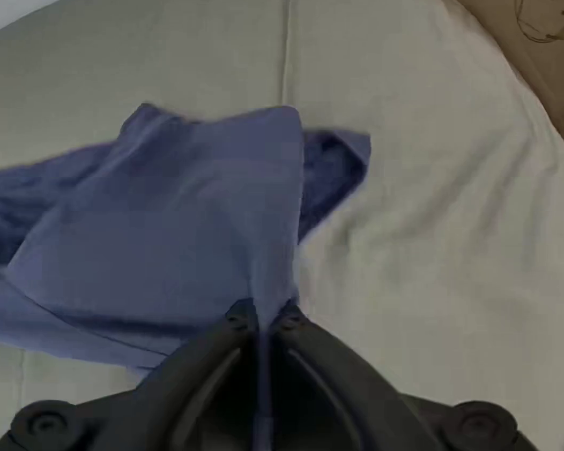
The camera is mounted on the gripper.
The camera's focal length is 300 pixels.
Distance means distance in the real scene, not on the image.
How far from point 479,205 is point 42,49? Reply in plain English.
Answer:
About 673 mm.
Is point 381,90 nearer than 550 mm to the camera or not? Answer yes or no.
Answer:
Yes
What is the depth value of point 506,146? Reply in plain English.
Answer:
263 mm from the camera.
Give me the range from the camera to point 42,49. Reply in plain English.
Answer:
It's roughly 356 mm from the lens.
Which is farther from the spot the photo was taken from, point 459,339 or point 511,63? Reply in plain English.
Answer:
Point 511,63 is deeper.
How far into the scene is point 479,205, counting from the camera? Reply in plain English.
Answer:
Looks like 243 mm.
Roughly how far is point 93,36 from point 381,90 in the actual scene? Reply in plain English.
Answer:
About 439 mm apart.
